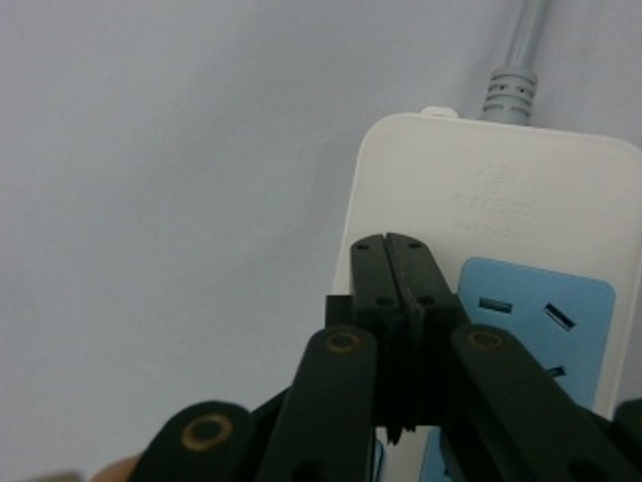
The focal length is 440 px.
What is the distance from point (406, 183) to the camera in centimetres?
11.2

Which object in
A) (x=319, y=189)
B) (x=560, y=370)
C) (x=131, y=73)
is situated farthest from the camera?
(x=131, y=73)

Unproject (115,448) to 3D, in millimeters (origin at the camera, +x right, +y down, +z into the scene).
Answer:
(-78, 79, 170)

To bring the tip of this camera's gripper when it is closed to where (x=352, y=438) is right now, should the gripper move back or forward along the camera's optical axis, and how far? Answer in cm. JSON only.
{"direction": "back", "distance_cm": 5.9}

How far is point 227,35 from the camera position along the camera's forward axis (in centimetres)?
16.2

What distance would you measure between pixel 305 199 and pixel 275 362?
0.189 ft

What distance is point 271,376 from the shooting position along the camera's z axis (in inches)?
6.01

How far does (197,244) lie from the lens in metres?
0.163

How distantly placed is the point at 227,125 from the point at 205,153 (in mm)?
13

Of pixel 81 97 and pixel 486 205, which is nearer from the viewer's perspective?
pixel 486 205

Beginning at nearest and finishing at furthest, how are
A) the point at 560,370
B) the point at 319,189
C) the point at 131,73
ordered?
1. the point at 560,370
2. the point at 319,189
3. the point at 131,73

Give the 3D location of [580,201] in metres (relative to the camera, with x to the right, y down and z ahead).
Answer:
(0.062, -0.009, 0.099)

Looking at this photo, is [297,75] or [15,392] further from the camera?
[15,392]

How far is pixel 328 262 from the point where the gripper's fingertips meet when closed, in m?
0.040

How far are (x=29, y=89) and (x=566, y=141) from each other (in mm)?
205

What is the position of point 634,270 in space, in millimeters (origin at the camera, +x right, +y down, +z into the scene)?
(72, 7, 95)

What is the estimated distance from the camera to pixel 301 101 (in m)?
0.153

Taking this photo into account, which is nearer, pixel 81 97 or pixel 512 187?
pixel 512 187

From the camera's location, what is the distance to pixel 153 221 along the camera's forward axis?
16.9 cm

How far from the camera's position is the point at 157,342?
0.166 meters

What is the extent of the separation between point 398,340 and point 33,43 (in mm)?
202

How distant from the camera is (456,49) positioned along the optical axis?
0.138 m

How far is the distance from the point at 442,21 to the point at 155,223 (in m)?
0.125

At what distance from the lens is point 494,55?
0.440 ft

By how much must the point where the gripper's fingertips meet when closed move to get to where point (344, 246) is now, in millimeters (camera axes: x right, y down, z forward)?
(-12, -5, 1)

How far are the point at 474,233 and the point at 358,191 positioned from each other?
32 mm

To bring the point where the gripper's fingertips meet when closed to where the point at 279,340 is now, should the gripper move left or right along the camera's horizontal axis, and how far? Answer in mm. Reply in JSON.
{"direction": "left", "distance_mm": 32}
